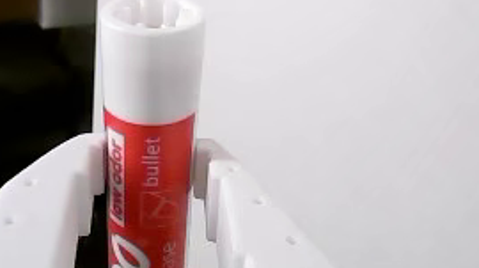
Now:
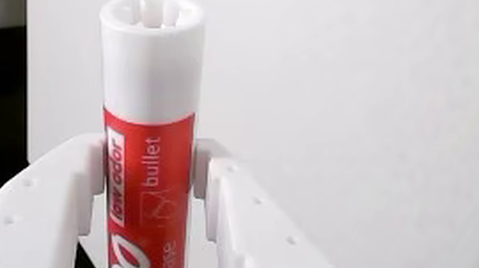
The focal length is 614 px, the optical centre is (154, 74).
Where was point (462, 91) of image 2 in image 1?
out of view
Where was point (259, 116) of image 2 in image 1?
[332, 89]
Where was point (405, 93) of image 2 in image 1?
[470, 60]
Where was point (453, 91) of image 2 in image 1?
out of view
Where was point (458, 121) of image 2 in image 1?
out of view
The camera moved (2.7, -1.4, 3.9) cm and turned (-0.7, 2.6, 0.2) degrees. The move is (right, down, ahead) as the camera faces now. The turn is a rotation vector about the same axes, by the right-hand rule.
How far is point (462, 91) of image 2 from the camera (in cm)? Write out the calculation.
Match in image 1: out of view, so can't triangulate
Estimated depth: about 17.4 cm
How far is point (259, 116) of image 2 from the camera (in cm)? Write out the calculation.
Match in image 1: (332, 89)
Lens distortion: small
Without the rotation = (332, 89) rotated by (0.7, -2.6, -0.2) degrees = (302, 81)
Disparity in x = 302 - 259 = 43 px
Pixels from centre = 302 - 154 = 148 px
Depth = (focal length * move right - pixels from centre * move ahead) / disparity = (614 * 2.7 - 148 * 3.9) / 43 = (1657.8 - 577.2) / 43 = 1080.6 / 43 = 25.1 cm
